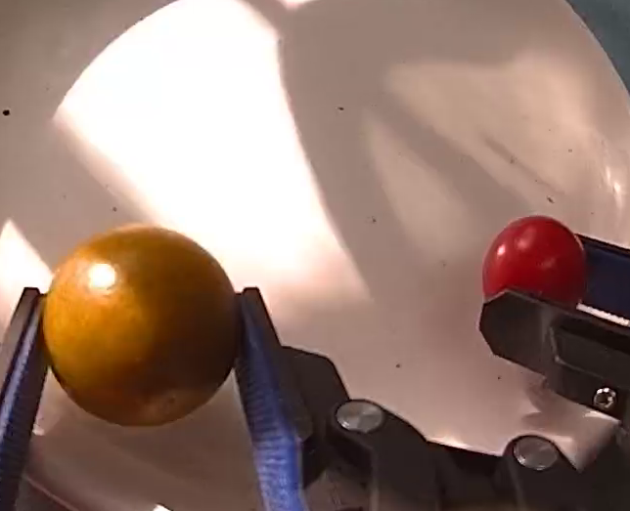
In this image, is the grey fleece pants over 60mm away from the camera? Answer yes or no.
Can't see any grey fleece pants.
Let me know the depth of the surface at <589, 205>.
Around 206mm.
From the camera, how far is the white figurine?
Can't see any white figurine.
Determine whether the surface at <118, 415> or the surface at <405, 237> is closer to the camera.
The surface at <118, 415>.
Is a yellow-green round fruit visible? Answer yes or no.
Yes.
